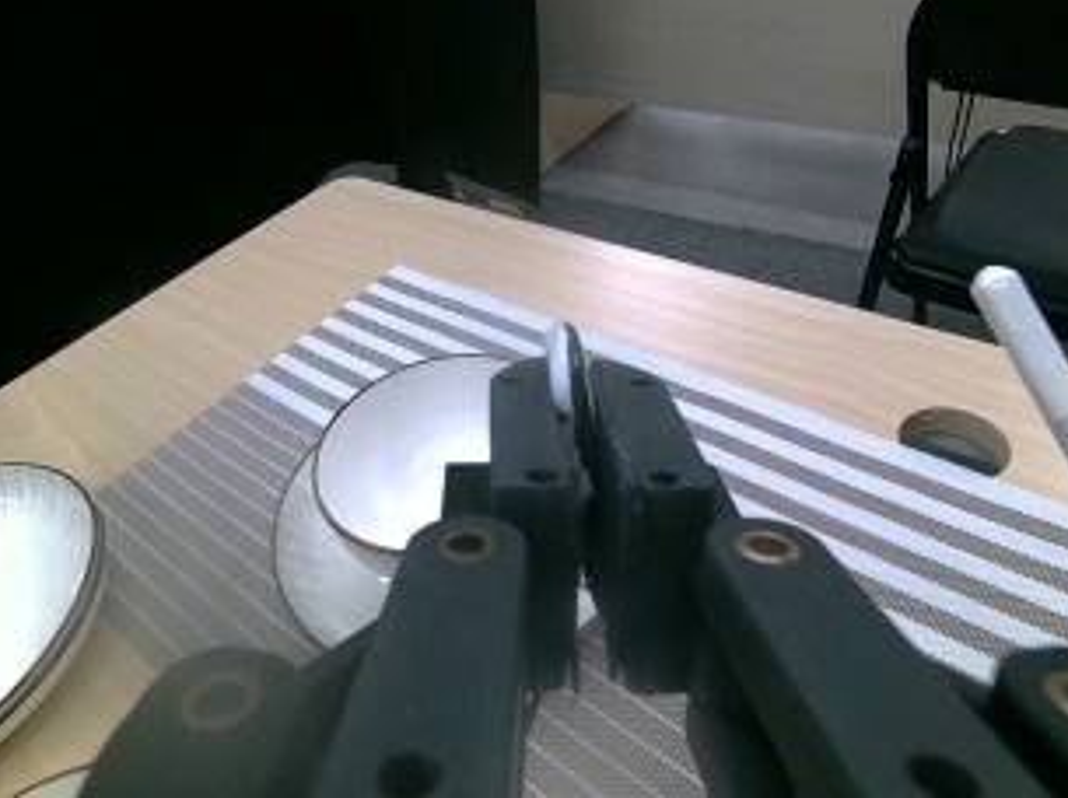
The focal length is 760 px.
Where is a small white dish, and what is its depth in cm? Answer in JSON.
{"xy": [407, 428], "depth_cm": 35.9}
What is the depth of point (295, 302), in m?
0.566
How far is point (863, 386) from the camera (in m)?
0.418
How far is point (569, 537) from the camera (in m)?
0.079
